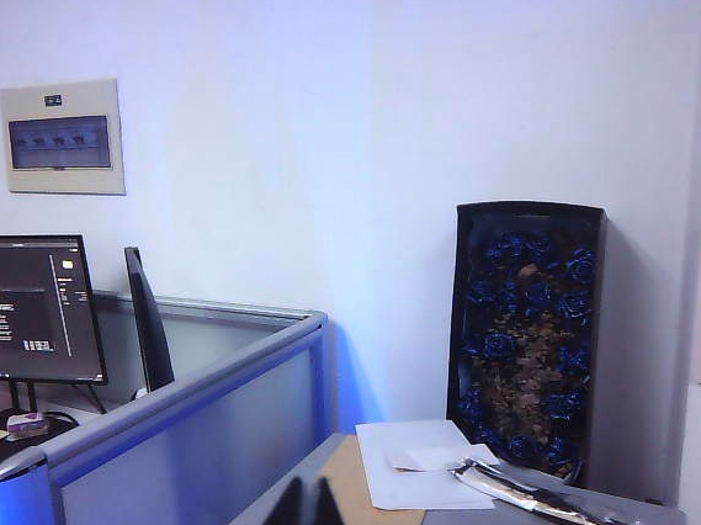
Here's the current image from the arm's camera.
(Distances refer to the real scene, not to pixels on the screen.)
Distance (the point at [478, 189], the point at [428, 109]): 16.7 centimeters
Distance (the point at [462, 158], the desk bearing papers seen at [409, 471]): 53.1 centimeters
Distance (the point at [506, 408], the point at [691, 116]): 50.6 centimeters
